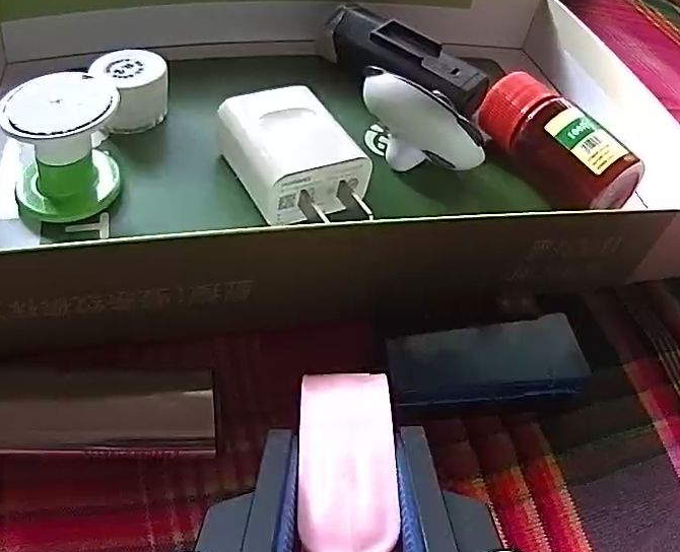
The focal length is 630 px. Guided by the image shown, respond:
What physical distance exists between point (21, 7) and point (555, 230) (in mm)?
208

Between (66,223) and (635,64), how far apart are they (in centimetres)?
31.4

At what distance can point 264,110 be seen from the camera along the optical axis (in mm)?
183

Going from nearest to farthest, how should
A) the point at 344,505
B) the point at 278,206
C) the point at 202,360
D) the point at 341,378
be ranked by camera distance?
the point at 344,505 < the point at 341,378 < the point at 202,360 < the point at 278,206

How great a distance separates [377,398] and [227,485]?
0.131 ft

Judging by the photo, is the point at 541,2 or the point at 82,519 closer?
the point at 82,519

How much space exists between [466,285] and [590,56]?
143 mm

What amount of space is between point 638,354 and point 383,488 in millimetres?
108

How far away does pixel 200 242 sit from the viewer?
0.415ft

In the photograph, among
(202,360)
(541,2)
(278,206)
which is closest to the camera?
(202,360)

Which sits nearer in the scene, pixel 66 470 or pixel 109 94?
pixel 66 470

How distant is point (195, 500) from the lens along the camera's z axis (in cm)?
12.7

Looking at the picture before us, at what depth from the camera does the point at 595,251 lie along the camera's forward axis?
17.0cm

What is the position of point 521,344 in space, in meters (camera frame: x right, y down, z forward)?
(0.046, 0.017, 0.152)

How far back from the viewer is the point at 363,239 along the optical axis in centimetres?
13.9

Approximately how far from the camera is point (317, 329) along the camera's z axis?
0.528ft

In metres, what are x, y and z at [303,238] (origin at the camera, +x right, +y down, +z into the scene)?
(-0.008, -0.008, 0.134)

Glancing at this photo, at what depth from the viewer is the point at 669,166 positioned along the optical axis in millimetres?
207

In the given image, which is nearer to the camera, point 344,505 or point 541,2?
point 344,505

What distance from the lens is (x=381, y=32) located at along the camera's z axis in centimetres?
22.4

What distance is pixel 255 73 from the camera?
9.17 inches

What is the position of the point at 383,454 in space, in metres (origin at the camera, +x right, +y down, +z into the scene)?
(0.008, 0.033, 0.111)

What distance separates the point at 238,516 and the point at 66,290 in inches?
2.53
